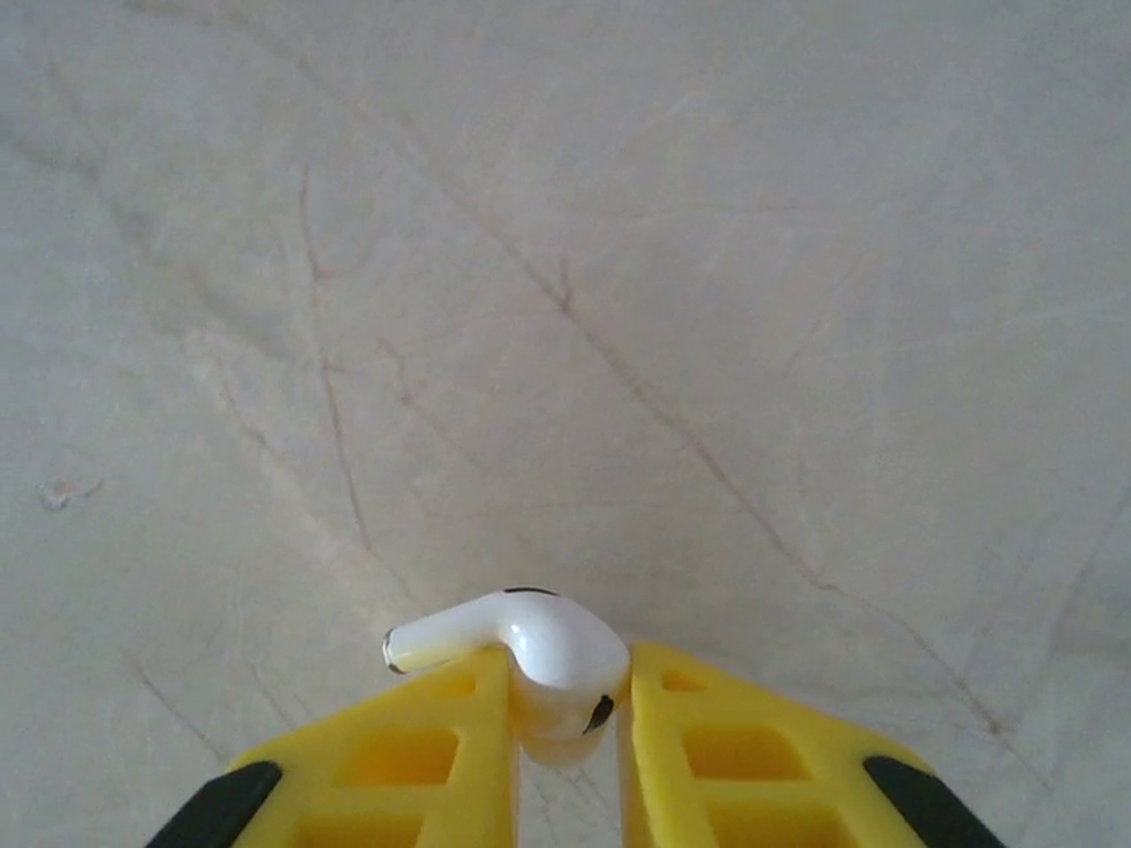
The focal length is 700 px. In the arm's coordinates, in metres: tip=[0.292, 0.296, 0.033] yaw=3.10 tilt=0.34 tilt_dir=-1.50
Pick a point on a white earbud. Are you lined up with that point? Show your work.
White earbud: at (531, 647)
Going straight down, the gripper lands at: (568, 688)
Gap right in the picture: about -0.004 m
Gap up in the picture: about 0.008 m
Picture right, in the arm's axes = (cos(yaw), sin(yaw)) = (cos(3.10), sin(3.10)) = (-0.999, 0.042)
Picture up, in the arm's axes = (-sin(yaw), cos(yaw)) = (-0.042, -0.999)
Move = gap right * picture right + gap up * picture up = -0.004 * (-0.999, 0.042) + 0.008 * (-0.042, -0.999) = (0.004, -0.008) m
Goal = tip + move = (0.292, 0.296) + (0.004, -0.008) = (0.296, 0.288) m
Distance to move = sqrt(0.004^2 + (-0.008)^2) = 0.009 m
Lined up (within 0.02 m)? 0.009 < 0.02, so yes
